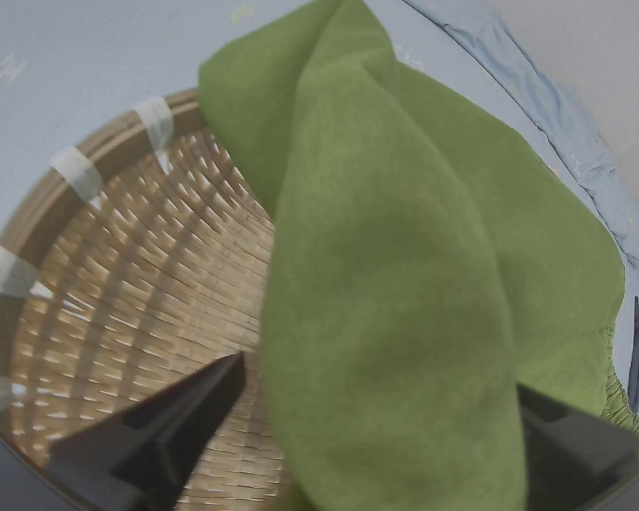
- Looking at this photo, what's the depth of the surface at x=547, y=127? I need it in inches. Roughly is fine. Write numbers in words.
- Fourteen inches
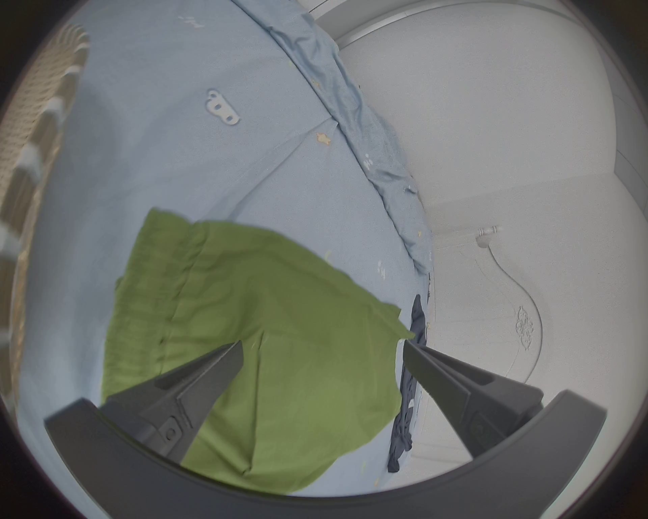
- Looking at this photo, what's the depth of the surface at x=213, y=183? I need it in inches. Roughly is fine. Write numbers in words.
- Five inches
